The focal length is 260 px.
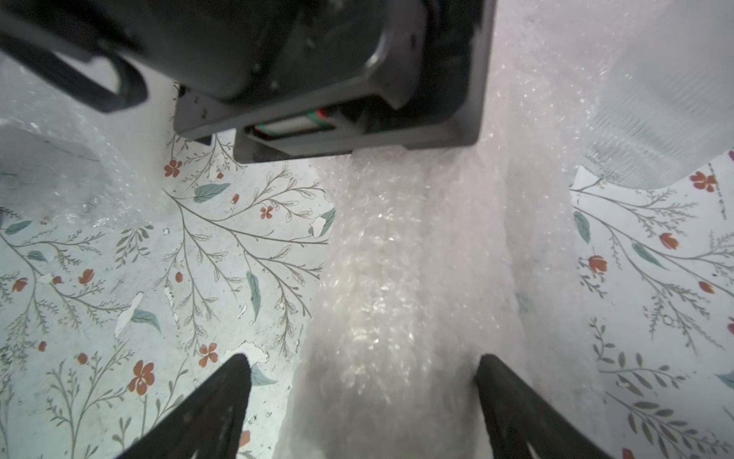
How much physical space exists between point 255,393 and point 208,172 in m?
0.179

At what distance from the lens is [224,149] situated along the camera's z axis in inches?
9.69

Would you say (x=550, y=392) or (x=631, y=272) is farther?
(x=631, y=272)

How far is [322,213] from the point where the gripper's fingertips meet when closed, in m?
0.135

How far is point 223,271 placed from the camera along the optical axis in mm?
199

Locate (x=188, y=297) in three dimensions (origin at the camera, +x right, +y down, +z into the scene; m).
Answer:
(-0.133, 0.051, 0.194)

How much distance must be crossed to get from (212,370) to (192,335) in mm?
28

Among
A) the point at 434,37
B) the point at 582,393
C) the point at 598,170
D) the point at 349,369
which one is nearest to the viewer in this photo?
the point at 434,37

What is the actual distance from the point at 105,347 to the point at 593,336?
33.4 centimetres

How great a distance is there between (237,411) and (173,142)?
0.855 feet

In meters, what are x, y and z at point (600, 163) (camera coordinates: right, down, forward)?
(0.191, -0.046, 0.206)

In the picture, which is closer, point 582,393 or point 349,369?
point 349,369

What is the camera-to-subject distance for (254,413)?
16.2 centimetres

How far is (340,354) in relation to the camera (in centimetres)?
9.4

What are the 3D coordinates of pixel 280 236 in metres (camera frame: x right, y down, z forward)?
(-0.068, 0.008, 0.207)

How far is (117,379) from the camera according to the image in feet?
0.578

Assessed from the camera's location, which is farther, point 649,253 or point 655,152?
point 655,152

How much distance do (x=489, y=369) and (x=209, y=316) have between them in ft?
0.610

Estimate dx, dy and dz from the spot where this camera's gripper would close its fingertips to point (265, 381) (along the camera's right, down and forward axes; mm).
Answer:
(-65, 45, 73)

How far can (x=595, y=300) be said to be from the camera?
16.9 centimetres

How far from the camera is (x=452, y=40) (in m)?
0.063

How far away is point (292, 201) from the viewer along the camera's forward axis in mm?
218

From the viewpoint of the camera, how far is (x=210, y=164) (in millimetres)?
241

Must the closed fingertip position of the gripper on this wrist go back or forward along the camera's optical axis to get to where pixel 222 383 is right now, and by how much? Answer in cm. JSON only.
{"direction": "back", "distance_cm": 1.7}

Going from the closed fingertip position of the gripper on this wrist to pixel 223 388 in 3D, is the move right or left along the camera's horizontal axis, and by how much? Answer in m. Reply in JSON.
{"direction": "left", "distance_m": 0.044}

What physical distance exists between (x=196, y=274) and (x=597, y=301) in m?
0.287

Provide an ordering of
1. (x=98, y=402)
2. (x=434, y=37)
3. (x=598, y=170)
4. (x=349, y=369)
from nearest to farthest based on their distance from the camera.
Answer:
(x=434, y=37) < (x=349, y=369) < (x=98, y=402) < (x=598, y=170)
